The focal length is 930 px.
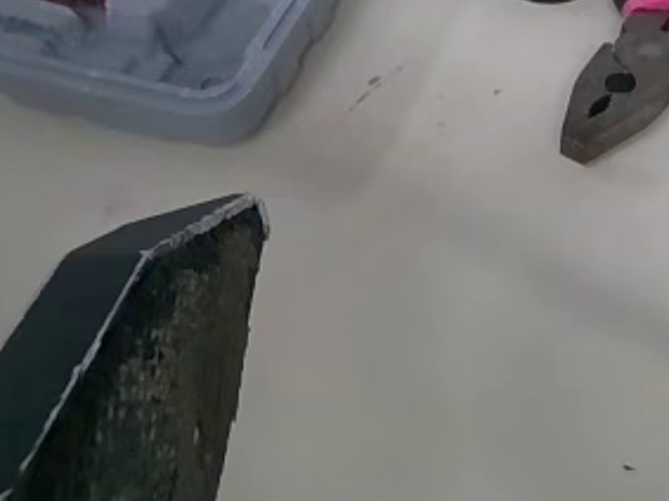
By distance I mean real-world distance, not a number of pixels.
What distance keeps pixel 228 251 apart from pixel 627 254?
0.172 metres

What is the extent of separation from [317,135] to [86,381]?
217mm

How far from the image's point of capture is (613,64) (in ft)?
0.872

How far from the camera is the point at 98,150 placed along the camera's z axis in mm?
282

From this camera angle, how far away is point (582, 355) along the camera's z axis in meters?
0.228

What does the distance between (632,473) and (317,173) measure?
0.120m

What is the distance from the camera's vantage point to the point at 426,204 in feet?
0.853

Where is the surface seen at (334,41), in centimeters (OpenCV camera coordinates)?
(0.0, -6.8, 30.0)

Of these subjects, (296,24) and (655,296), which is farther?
(296,24)

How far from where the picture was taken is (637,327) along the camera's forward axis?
0.752ft

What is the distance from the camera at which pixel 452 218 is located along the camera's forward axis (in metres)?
0.256

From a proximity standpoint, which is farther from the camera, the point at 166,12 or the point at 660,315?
the point at 166,12

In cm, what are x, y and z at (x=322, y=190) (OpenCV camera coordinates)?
(-0.3, -1.7, 26.7)

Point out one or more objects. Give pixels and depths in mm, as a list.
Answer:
- pliers (648, 50): 265 mm

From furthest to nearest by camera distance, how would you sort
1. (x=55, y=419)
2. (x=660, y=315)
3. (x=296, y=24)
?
(x=296, y=24), (x=660, y=315), (x=55, y=419)

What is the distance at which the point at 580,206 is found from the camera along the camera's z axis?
9.93 inches

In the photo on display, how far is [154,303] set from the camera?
0.076 metres

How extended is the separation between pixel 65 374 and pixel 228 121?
0.207 m
